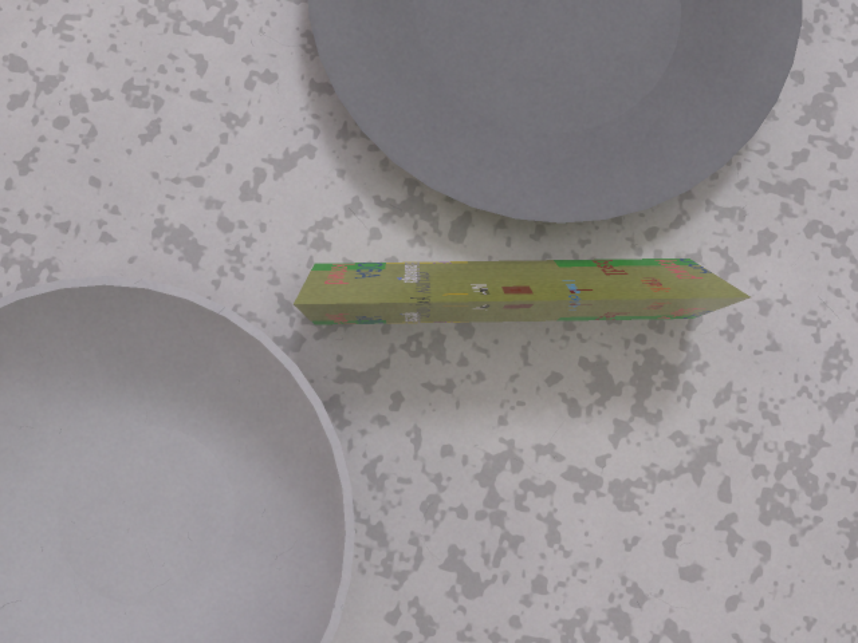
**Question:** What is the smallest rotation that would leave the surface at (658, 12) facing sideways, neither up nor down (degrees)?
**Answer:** 90 degrees.

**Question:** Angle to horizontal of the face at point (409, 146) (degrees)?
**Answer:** 27 degrees.

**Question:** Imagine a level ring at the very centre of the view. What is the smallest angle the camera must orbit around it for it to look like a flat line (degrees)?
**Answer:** 83 degrees.

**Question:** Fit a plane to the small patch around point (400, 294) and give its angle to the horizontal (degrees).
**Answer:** 65 degrees.

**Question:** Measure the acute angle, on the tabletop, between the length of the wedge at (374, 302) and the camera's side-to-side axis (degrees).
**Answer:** 1 degree.

